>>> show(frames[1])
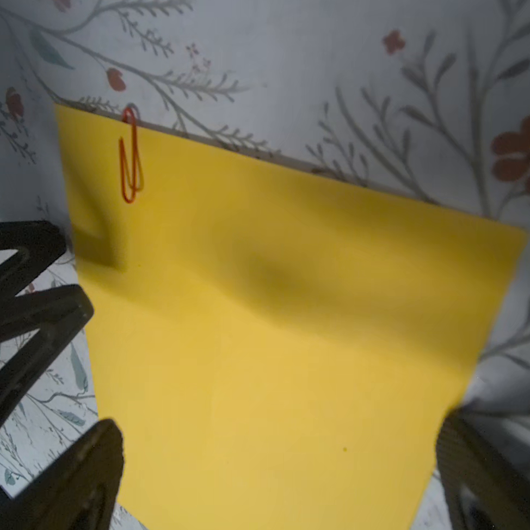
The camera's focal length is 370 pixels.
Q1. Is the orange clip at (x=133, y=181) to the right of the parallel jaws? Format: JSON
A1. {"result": false}

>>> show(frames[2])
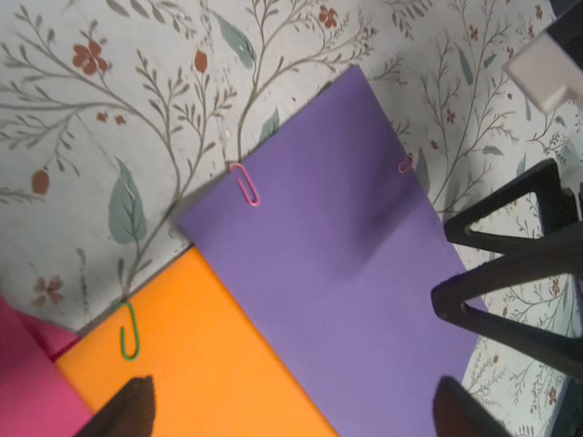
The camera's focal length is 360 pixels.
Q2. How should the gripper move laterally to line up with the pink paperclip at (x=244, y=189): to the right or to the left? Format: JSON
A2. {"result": "left"}

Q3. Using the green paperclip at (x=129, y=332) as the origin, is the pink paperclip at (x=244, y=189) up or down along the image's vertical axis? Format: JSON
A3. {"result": "up"}

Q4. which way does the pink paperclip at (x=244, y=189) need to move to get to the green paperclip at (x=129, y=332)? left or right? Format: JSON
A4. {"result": "left"}

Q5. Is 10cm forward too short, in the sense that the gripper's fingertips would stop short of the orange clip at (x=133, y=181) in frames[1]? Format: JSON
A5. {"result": false}

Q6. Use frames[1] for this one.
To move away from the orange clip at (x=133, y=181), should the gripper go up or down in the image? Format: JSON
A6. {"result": "down"}

